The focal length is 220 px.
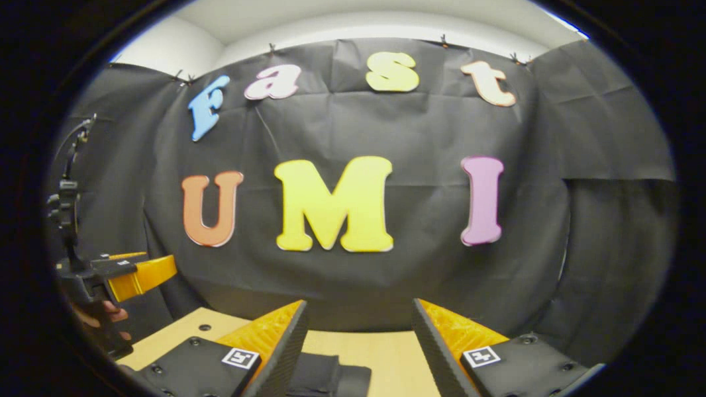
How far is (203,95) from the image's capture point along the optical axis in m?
0.614

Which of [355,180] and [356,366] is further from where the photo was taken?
[355,180]

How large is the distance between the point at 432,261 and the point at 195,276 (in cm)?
82.3

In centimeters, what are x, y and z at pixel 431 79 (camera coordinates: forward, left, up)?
(62.4, -27.8, 50.5)

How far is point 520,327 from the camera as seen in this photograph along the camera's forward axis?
54.0 centimetres

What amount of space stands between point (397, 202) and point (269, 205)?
0.391 metres

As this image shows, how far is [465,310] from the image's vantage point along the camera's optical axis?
1.859 feet

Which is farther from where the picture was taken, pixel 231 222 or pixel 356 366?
pixel 231 222

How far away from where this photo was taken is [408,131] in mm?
606

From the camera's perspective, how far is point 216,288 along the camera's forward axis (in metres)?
0.585

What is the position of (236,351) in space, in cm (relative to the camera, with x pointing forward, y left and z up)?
(6.0, 5.5, -7.6)

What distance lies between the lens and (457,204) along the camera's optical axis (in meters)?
0.568

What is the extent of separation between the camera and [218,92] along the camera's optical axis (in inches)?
24.66

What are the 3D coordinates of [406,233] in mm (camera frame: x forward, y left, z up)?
(577, -151, -112)

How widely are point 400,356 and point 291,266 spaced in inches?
16.93

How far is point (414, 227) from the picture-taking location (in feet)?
1.896

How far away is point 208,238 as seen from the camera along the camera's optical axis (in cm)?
59.8

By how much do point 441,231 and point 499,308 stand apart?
0.461 metres

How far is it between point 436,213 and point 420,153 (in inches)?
8.13

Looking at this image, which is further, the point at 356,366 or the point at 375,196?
the point at 375,196

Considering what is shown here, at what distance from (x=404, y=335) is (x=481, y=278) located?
33.1cm
